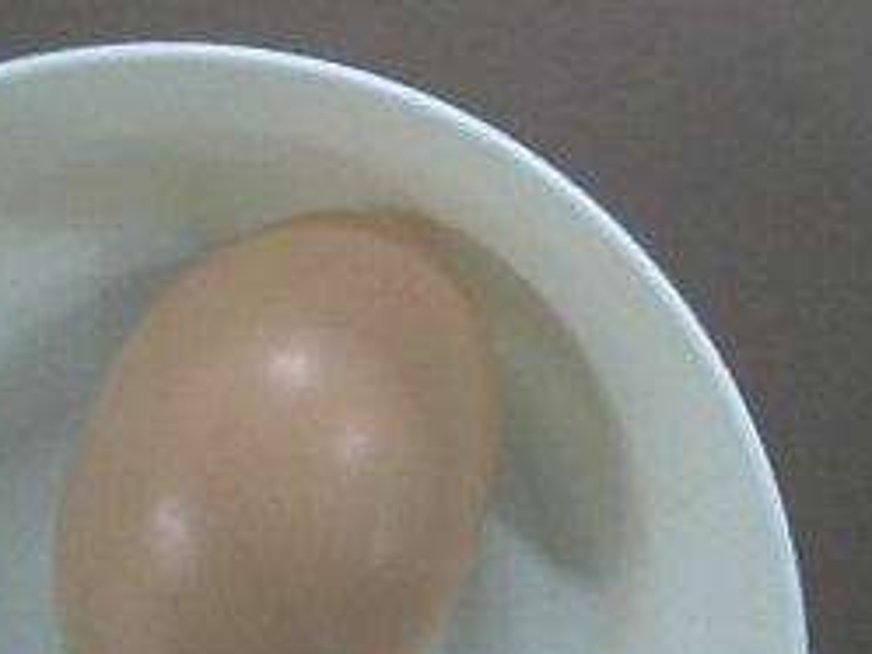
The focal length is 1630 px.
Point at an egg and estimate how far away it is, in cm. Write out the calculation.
Pixel: (281, 484)
Edges: (84, 428), (473, 557)
Apparent span = √((473 - 84)² + (557 - 428)²) = 410 px
True span ≈ 4.1 cm
Distance = focal length · true span / apparent span = 1630 · 4.1 / 410 = 16.3 cm
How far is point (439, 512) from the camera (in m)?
0.164
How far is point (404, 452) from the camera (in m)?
0.161
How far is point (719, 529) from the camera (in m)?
0.169
